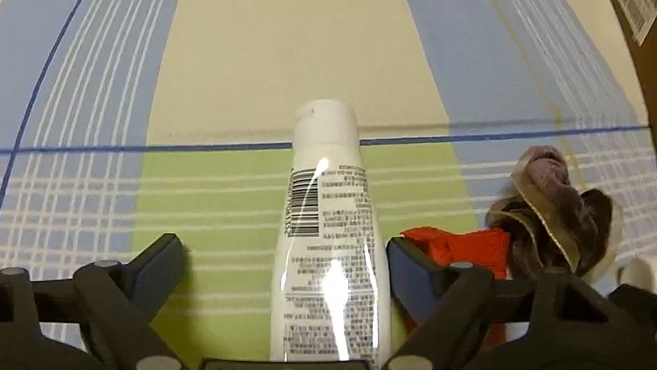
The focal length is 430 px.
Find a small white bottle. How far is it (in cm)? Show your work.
Pixel: (331, 283)
Edges: (279, 233), (380, 235)
Size in pixels = √((380 - 279)² + (235 - 233)²) = 101 px
True size ≈ 3.7 cm
Distance from the camera = focal length × true size / size in pixels = 430 × 3.7 / 101 = 15.8 cm
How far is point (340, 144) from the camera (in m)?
0.167
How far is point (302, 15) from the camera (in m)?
0.248
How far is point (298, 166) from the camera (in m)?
0.165
